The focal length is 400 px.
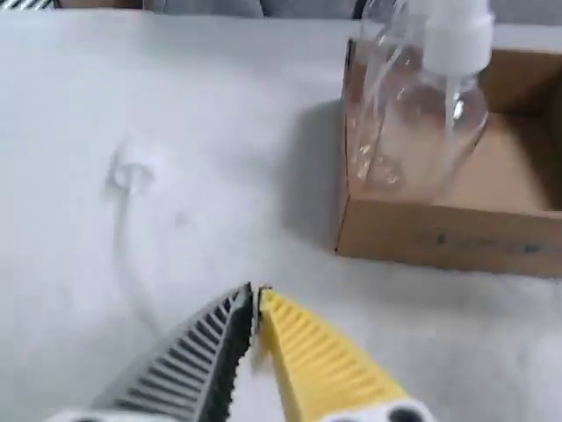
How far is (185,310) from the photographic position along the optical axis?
8.76 inches

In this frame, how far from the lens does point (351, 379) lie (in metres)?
0.089

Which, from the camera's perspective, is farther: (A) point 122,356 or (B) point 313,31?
(B) point 313,31

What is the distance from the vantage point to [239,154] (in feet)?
0.952

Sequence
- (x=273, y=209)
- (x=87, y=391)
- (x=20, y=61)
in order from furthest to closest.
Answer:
1. (x=20, y=61)
2. (x=273, y=209)
3. (x=87, y=391)

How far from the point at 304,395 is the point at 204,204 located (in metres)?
0.193

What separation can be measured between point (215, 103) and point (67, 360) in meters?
0.211

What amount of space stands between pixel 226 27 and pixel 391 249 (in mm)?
290

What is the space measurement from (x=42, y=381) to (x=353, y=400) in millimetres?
183

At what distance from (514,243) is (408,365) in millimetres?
89

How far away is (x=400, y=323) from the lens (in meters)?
0.225

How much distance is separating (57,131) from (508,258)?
31.9cm

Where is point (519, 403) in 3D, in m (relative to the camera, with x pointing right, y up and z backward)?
(0.120, -0.097, -0.200)

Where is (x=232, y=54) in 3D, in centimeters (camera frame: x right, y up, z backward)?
(-4.6, 14.6, -37.1)

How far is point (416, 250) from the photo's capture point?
0.237m

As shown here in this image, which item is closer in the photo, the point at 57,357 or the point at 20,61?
the point at 57,357

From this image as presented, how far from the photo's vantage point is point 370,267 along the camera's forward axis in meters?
0.243

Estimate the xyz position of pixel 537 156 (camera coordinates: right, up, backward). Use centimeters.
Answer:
(18.6, 4.0, -28.8)

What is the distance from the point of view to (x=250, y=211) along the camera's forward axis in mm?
261

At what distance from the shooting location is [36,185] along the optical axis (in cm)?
26.7

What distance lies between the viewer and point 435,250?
0.235 m

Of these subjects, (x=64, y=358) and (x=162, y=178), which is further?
(x=162, y=178)

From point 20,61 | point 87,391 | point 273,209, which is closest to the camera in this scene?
point 87,391
